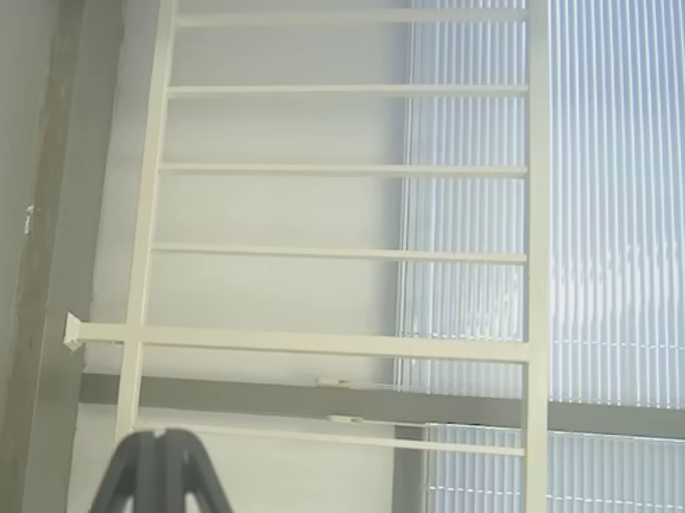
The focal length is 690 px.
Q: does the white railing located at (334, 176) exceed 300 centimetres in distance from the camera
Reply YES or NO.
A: NO.
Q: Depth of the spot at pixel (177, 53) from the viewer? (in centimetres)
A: 124.0 centimetres.
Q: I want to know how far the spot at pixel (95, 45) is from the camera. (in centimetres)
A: 116.0 centimetres.
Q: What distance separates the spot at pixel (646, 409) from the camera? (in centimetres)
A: 118.6 centimetres.
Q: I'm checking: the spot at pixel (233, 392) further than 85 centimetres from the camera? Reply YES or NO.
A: YES.
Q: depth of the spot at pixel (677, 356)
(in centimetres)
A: 121.2 centimetres.
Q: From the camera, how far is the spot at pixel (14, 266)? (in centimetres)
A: 102.1 centimetres.
